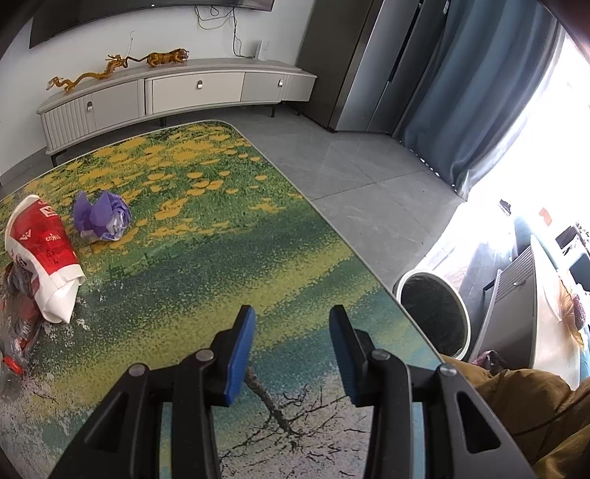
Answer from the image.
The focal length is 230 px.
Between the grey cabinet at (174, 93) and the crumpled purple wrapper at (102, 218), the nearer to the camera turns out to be the crumpled purple wrapper.
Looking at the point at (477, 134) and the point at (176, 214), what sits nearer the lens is the point at (176, 214).
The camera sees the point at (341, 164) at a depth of 1285 mm.
